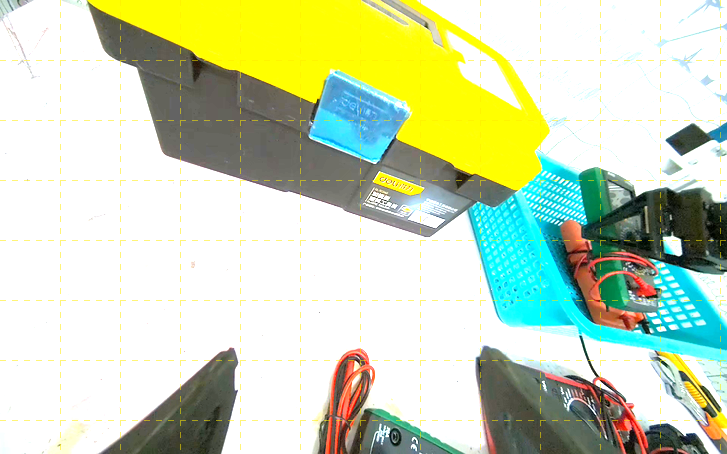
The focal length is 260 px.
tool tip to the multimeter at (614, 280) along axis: 19 centimeters
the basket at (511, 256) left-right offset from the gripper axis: 19 centimeters to the right
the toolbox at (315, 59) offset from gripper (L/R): 3 centimeters to the left
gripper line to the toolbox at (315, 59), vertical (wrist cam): 10 centimeters up
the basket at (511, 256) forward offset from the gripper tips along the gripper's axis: 20 centimeters
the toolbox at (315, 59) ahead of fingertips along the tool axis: 13 centimeters
